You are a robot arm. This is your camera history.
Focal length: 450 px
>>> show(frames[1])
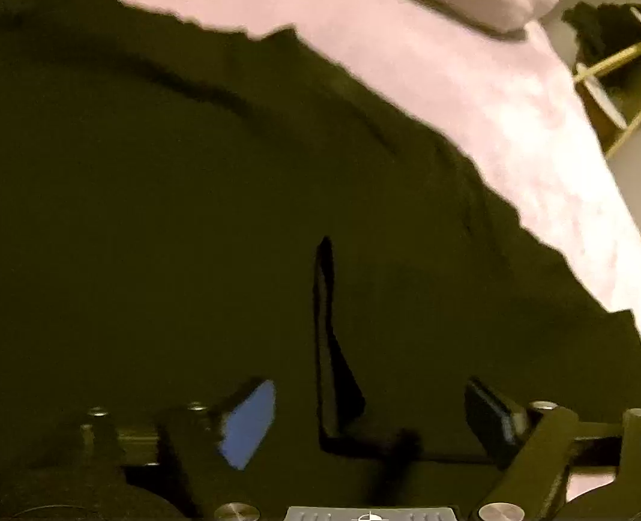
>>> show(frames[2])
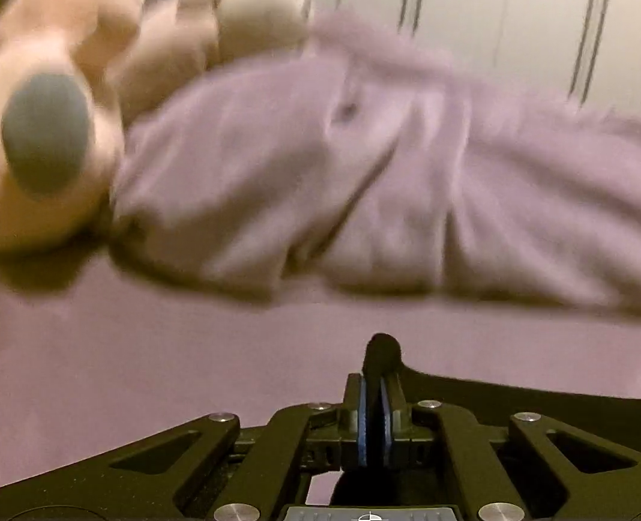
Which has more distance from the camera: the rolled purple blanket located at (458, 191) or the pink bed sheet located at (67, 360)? The rolled purple blanket is further.
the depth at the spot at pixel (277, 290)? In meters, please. Maybe 0.374m.
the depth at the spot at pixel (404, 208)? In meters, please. The camera is 0.384m from the spot at pixel (404, 208).
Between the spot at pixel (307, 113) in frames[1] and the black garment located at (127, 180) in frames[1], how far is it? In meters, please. approx 0.109m
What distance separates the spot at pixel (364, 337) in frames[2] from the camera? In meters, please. 0.343m from the camera.
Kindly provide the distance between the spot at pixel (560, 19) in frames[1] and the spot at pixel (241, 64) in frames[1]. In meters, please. Close to 2.267m.
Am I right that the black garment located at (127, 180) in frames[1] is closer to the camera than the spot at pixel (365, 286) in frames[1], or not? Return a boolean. true
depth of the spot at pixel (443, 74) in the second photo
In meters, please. The camera is 0.605m from the spot at pixel (443, 74) in the second photo.
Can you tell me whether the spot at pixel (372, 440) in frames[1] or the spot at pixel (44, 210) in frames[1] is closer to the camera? The spot at pixel (44, 210) in frames[1] is nearer the lens.
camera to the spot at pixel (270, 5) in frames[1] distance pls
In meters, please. About 0.292m from the camera.
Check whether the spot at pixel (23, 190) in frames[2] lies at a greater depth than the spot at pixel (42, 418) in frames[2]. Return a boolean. true
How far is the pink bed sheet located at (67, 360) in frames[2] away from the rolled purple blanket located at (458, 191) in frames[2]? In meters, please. The distance is about 0.359m.
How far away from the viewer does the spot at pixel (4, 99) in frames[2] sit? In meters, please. The spot at pixel (4, 99) in frames[2] sits about 0.333m away.
